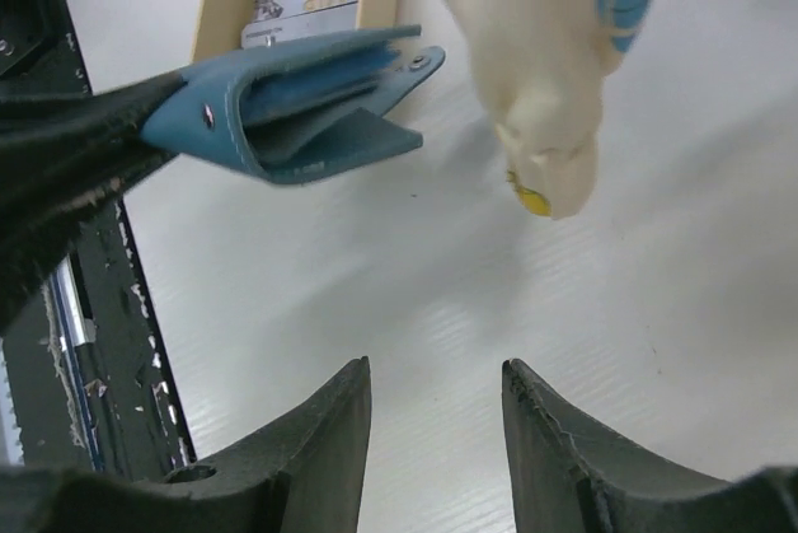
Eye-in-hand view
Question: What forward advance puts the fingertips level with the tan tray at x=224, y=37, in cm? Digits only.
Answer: 23.4

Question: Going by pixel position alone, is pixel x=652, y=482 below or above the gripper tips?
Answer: below

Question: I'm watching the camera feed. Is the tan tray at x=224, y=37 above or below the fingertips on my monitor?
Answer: above

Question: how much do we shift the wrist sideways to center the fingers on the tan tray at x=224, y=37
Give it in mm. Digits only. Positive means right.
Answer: -122

